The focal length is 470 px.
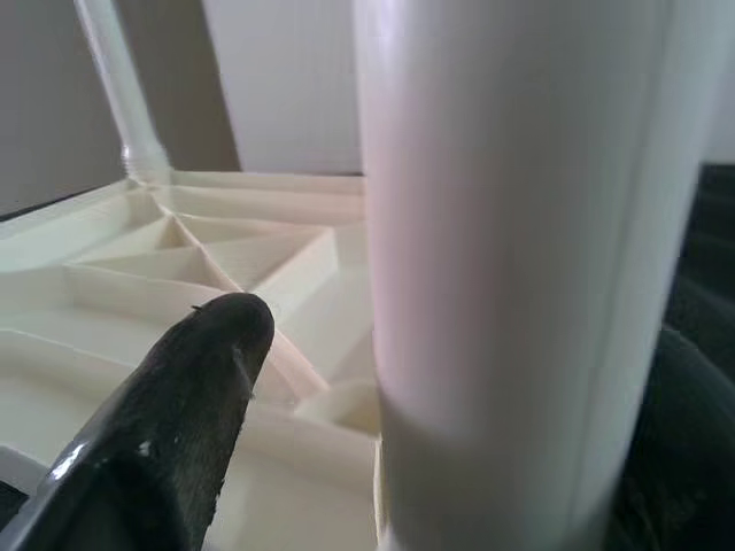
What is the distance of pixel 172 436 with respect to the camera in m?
0.062

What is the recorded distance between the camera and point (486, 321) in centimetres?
5.4

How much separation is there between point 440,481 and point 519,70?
51mm

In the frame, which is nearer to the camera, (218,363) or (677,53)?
(677,53)

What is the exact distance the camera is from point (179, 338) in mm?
75

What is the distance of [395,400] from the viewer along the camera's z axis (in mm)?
63

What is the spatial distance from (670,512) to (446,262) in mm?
43

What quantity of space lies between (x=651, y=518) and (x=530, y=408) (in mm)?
23

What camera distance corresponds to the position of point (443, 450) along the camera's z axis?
0.198 ft

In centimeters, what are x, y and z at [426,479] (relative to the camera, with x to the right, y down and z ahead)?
(0.8, 2.9, 6.3)

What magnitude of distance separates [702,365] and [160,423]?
74 millimetres

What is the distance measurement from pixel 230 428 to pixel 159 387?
15 mm

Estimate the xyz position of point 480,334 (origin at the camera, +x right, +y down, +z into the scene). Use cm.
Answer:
(1.3, 0.8, 5.4)

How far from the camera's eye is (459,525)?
6.4 centimetres

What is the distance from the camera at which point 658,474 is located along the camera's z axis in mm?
60

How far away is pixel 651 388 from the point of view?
0.205 ft

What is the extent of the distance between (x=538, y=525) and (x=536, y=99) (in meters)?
0.053

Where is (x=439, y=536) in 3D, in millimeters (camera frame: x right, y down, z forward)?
(10, 39, 67)

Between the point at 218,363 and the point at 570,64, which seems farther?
the point at 218,363

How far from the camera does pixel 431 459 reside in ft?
0.202

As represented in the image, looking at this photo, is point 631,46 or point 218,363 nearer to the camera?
point 631,46
